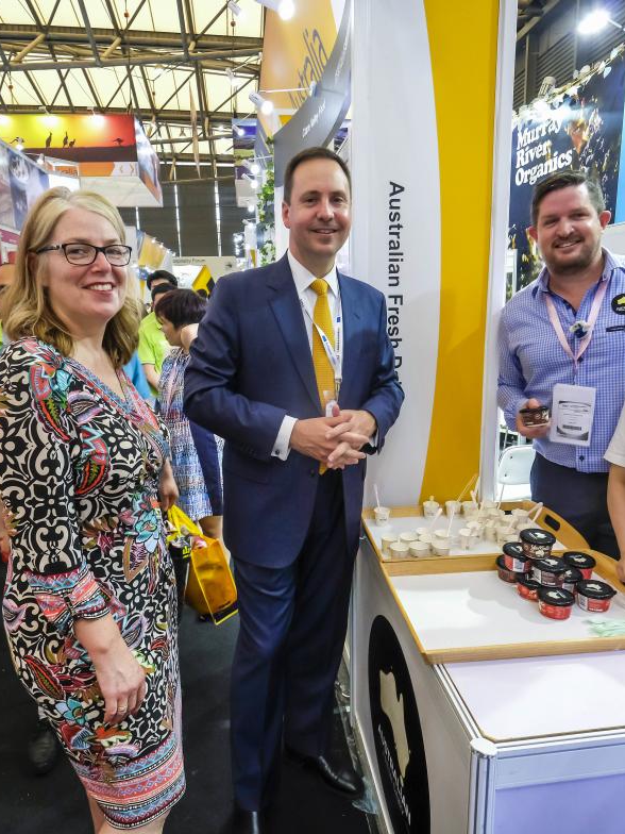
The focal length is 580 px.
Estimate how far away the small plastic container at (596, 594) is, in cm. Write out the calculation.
Edge pixels: (576, 594), (615, 594)
True size ≈ 8.7 cm
Apparent size = 615 − 576 = 39 px
Distance from the camera = focal length × true size ÷ apparent size = 580 × 8.7 ÷ 39 = 129.4 cm
